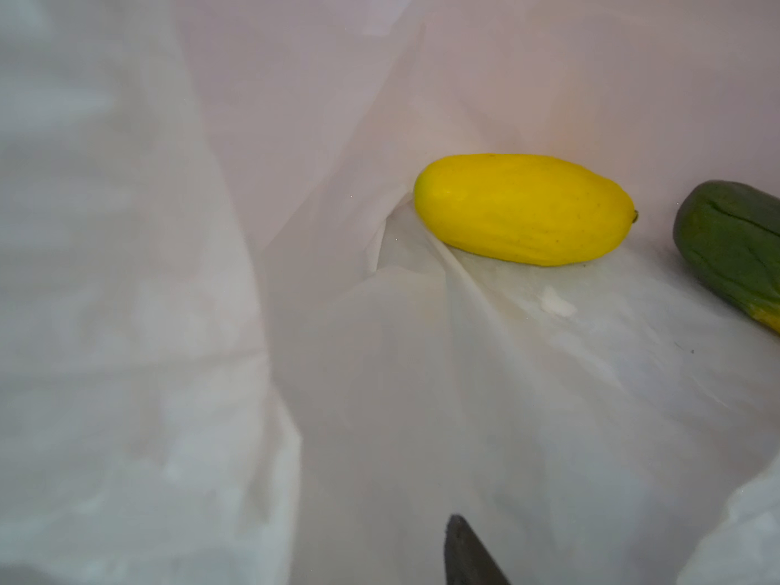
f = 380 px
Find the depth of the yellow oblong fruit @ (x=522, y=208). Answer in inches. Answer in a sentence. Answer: From the viewpoint of this photo, the yellow oblong fruit @ (x=522, y=208) is 7.4 inches away.
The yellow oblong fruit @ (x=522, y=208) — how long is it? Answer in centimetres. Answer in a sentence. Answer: The overall length of the yellow oblong fruit @ (x=522, y=208) works out to 11.4 centimetres.
